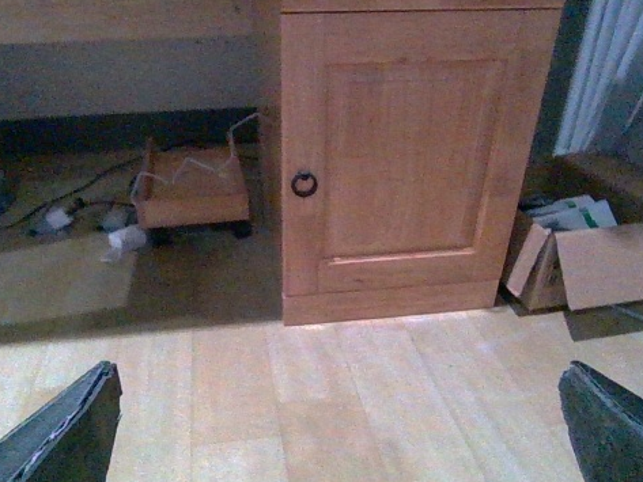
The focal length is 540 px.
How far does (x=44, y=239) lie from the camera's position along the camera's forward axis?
126.4 centimetres

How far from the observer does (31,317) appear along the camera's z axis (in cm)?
100.8

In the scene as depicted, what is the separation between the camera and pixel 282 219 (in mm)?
902

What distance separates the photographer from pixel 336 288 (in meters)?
0.977

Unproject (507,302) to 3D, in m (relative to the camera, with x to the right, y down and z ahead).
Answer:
(0.363, 0.120, 1.075)

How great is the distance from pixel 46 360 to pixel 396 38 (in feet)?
2.541

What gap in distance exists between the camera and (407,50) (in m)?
0.807

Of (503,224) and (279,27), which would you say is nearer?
(279,27)

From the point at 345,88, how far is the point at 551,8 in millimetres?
317

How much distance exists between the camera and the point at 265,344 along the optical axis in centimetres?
95.4

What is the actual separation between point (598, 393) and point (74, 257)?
1258 millimetres

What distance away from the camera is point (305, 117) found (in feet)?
2.720

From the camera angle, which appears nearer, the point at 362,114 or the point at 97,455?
the point at 97,455

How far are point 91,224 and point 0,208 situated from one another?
0.278 m

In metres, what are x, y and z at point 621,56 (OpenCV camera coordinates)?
(0.629, -0.387, 1.179)

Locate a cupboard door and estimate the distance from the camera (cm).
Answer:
[407, 148], 87.9 cm

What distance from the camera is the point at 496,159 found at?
0.912 meters
